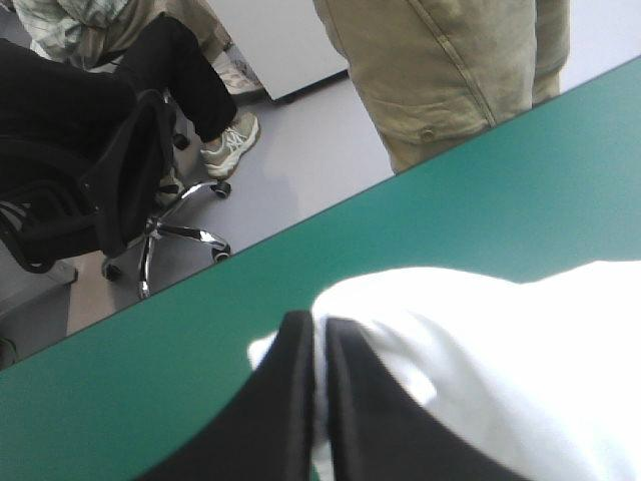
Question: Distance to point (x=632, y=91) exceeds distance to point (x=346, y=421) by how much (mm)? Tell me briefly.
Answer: Estimated 301 mm.

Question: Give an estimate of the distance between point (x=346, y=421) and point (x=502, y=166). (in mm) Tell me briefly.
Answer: I get 347 mm.

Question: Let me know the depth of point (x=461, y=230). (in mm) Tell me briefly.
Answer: Roughly 364 mm from the viewpoint.

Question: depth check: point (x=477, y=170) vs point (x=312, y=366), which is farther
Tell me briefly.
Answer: Point (x=477, y=170) is further.

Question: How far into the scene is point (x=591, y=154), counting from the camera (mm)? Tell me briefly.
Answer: Close to 357 mm.

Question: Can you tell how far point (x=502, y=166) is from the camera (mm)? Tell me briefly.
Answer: Approximately 383 mm.

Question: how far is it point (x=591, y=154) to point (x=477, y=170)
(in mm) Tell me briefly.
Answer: Roughly 78 mm.

